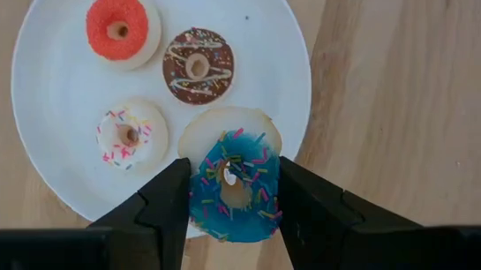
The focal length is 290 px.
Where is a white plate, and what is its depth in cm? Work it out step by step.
Position in the image: (58, 85)
Edges: (12, 109), (296, 21)
Size in the image = √((296 - 12)² + (109 - 21)²) = 297 px
Actual size ≈ 19.9 cm
Distance = focal length · actual size / size in the image = 290 · 19.9 / 297 = 19.4 cm
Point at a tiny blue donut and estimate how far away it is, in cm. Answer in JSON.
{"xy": [234, 185], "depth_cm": 9.6}
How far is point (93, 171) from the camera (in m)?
0.21
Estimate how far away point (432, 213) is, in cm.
19.3
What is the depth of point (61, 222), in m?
0.22
